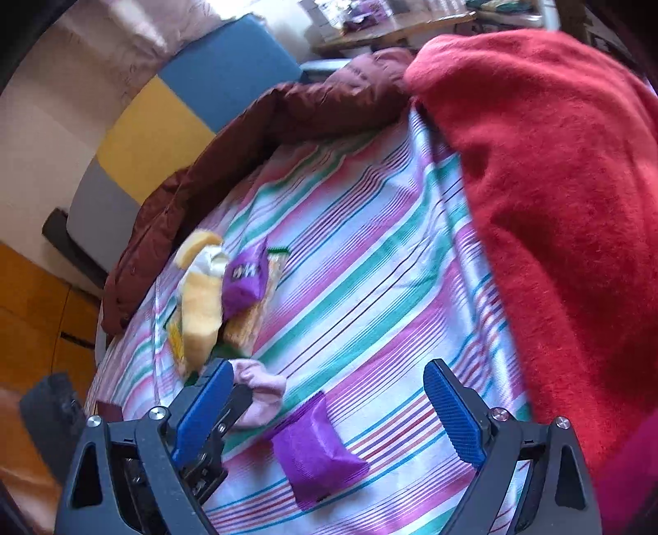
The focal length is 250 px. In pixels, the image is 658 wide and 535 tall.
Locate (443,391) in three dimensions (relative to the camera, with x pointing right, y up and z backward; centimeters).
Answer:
(4.6, -4.1, -8.8)

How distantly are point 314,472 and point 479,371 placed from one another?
109mm

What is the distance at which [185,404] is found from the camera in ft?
0.237

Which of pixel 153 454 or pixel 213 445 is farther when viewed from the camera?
pixel 213 445

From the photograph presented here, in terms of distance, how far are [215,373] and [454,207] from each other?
0.190m

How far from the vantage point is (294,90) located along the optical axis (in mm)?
222

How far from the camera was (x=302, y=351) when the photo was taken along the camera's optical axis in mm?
189

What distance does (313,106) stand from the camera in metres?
0.218

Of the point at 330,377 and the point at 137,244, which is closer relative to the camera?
the point at 330,377

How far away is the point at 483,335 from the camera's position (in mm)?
120

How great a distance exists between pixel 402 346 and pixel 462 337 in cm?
3.9

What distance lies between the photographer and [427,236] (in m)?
0.170

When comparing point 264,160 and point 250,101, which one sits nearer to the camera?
point 264,160

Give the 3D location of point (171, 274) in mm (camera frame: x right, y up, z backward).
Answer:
(-252, 21, -351)

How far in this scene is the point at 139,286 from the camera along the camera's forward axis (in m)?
0.354

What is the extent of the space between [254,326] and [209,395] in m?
0.127

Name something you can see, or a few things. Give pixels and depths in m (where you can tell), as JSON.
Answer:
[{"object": "red blanket", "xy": [556, 186]}, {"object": "pink sock", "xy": [258, 391], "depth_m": 0.163}]

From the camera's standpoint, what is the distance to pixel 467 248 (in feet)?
0.484
